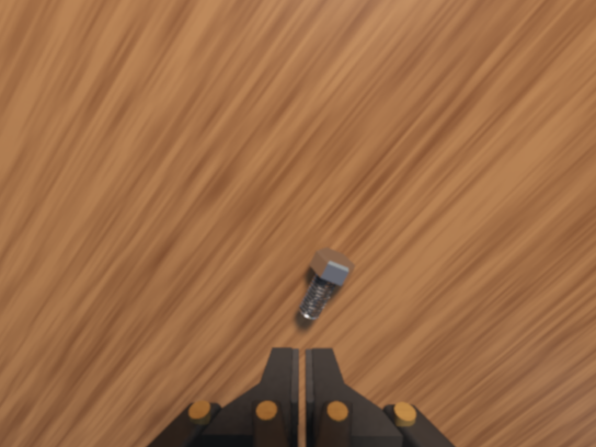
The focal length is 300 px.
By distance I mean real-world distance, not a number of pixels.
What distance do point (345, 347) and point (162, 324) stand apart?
0.343 ft

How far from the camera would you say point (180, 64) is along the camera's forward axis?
0.130 meters

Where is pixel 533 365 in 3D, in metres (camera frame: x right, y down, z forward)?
(0.140, 0.084, 0.181)

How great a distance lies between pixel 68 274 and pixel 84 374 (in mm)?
65

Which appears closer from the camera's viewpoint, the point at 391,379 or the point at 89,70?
the point at 89,70

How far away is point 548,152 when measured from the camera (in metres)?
0.142

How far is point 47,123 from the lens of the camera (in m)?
0.137

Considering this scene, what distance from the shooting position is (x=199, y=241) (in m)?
0.156

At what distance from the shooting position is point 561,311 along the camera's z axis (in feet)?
0.555

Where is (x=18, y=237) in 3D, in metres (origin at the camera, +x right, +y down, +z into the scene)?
(-0.142, 0.007, 0.155)

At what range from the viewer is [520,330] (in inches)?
6.81

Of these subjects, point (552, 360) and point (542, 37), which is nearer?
point (542, 37)

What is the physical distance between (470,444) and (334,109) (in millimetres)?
228

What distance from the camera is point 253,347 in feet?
0.578

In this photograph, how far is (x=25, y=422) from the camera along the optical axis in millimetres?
193

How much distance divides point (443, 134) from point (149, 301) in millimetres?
173
